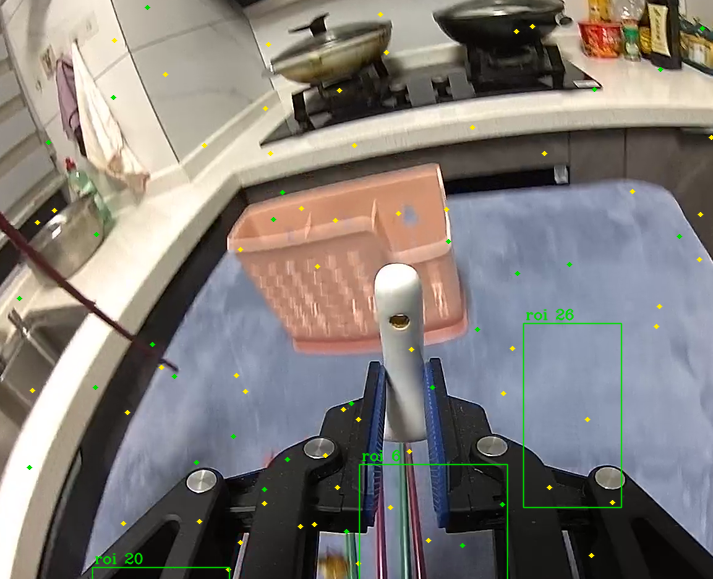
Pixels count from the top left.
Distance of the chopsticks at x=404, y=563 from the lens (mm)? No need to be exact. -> around 222 millimetres
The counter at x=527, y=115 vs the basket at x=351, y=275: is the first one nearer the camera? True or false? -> false
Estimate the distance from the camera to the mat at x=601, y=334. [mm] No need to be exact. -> around 292 millimetres
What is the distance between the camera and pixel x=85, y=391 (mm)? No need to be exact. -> around 408 millimetres
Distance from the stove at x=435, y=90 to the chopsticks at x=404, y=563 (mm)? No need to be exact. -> around 796 millimetres
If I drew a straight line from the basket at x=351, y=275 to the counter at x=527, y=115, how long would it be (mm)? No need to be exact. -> around 480 millimetres
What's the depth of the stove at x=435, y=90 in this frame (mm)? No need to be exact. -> around 714 millimetres
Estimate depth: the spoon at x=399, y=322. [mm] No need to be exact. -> around 109 millimetres
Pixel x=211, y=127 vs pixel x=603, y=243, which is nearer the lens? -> pixel x=603, y=243
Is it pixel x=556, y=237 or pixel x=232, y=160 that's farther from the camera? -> pixel x=232, y=160
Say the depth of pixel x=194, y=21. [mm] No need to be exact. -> around 777 millimetres
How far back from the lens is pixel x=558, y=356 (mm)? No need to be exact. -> around 296 millimetres
